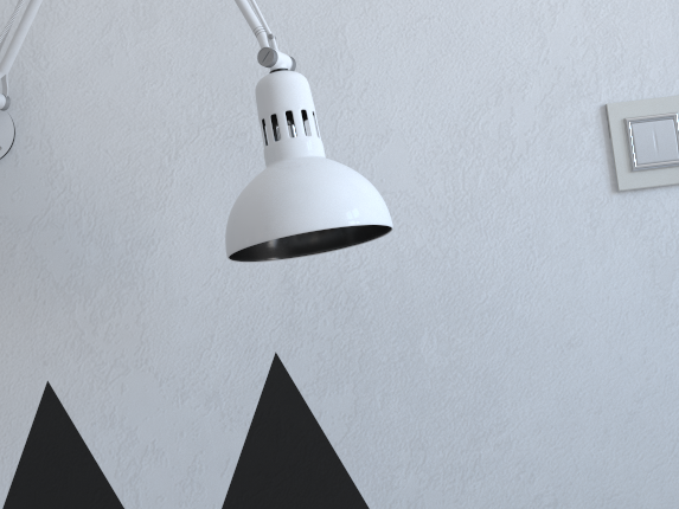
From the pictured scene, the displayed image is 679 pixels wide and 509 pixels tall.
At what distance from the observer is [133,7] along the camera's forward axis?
1.55 metres

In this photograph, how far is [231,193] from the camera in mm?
1512

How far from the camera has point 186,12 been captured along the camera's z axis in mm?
1543

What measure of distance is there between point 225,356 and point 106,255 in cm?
22

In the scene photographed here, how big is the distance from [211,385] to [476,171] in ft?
1.59

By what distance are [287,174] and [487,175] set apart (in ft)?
1.32

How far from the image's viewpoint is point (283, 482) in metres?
1.47

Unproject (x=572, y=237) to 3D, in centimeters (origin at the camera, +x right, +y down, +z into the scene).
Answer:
(33, -2, 148)

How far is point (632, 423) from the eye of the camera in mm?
1452

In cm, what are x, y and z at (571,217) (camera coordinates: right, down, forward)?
(33, -5, 149)

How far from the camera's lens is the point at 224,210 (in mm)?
1511

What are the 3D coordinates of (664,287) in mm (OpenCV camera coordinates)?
(463, 46, 1469)

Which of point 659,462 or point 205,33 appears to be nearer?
point 659,462

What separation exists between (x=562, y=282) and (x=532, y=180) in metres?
0.15

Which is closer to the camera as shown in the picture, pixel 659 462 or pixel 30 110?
pixel 659 462

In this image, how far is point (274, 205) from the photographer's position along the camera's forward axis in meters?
1.18

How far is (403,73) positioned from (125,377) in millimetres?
584

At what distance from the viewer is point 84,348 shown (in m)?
1.50

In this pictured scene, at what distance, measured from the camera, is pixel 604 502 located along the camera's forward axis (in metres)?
1.44

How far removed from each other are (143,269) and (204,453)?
273mm
